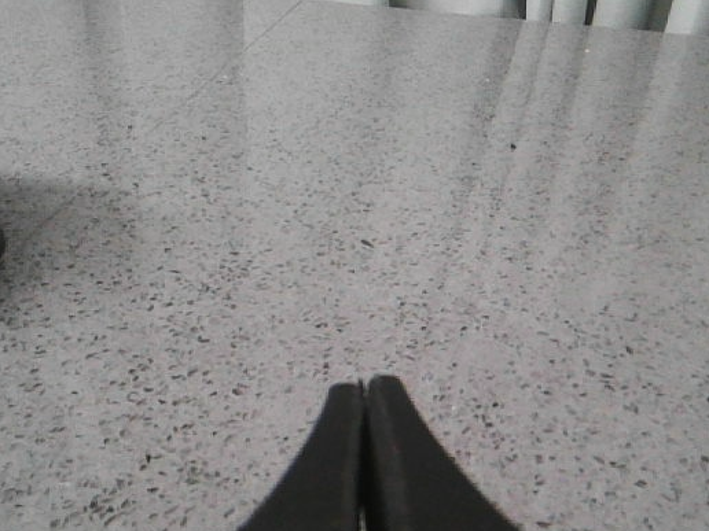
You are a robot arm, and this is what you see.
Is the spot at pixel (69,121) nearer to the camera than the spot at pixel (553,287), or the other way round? That would be the spot at pixel (553,287).
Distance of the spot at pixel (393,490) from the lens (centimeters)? The camera is 8.0 centimetres from the spot at pixel (393,490).
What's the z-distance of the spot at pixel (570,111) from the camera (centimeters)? Estimated at 38.6 centimetres.
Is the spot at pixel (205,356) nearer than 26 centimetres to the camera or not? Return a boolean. true
